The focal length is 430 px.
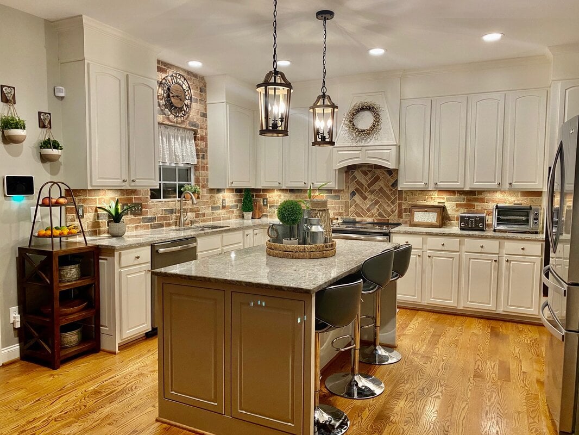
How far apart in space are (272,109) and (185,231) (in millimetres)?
2369

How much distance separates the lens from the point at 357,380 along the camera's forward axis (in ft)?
10.2

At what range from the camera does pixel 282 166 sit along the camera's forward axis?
19.8ft

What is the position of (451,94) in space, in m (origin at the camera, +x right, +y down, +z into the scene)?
(1.88, -1.43, 5.04)

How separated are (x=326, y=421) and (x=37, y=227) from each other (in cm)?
281

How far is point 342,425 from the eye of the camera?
259 centimetres

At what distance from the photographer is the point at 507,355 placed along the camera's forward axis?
3715 mm

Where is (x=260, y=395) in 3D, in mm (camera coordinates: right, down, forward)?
(-154, 960, 2342)

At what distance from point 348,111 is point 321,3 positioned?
2.31 m

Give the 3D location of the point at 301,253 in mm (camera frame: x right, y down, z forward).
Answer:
(80, 244, 2979)

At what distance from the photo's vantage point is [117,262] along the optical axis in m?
3.62

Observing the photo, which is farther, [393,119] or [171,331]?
[393,119]

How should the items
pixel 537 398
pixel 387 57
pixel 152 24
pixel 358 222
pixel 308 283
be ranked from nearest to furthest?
pixel 308 283, pixel 537 398, pixel 152 24, pixel 387 57, pixel 358 222

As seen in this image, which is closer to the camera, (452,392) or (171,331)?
(171,331)

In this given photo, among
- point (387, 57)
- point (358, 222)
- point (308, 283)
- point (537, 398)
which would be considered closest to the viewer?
point (308, 283)

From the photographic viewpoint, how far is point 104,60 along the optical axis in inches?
152

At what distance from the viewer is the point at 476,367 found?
11.3ft

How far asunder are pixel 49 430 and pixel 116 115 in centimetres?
264

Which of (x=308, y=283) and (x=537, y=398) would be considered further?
(x=537, y=398)

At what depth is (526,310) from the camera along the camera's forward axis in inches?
179

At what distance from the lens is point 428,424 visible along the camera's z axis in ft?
8.66

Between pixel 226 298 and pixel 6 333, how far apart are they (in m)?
2.23

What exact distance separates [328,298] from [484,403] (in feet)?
4.80
